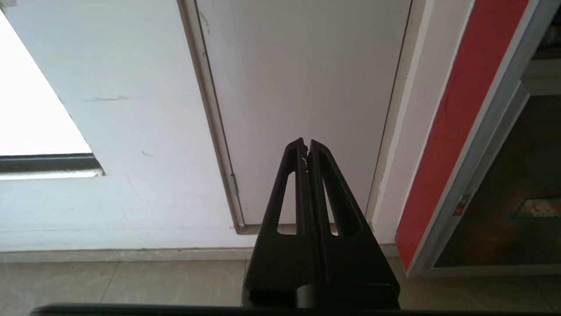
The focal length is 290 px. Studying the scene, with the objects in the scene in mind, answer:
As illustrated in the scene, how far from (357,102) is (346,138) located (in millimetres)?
126

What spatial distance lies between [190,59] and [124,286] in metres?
1.041

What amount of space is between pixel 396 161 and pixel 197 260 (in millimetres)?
945

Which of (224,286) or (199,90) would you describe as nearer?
(199,90)

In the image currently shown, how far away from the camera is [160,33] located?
66.7 cm

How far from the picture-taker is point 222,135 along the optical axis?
88.5 centimetres

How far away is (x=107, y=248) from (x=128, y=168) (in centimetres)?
55.4

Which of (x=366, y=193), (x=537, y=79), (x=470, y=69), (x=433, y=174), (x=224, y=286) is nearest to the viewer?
(x=537, y=79)

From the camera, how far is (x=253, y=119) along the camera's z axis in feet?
2.774

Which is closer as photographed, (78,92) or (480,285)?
(78,92)

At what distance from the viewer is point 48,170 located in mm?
996

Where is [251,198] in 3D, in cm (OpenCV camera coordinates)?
(-11.0, 14.3, 107.1)

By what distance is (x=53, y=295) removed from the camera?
47.21 inches

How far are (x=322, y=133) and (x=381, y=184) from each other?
313 mm

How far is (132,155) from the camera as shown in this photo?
2.965ft

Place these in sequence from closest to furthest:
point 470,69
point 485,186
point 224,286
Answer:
point 470,69 < point 485,186 < point 224,286

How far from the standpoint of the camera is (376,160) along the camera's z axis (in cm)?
94.5

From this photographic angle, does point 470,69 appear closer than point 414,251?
Yes

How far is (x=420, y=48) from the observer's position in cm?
68.5

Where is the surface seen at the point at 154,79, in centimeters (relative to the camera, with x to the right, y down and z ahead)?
(-32.9, -21.0, 73.9)

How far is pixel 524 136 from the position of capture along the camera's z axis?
0.617m

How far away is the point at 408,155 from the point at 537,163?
30.3 cm

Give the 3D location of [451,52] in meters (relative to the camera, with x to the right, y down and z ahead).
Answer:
(0.411, -0.259, 0.678)
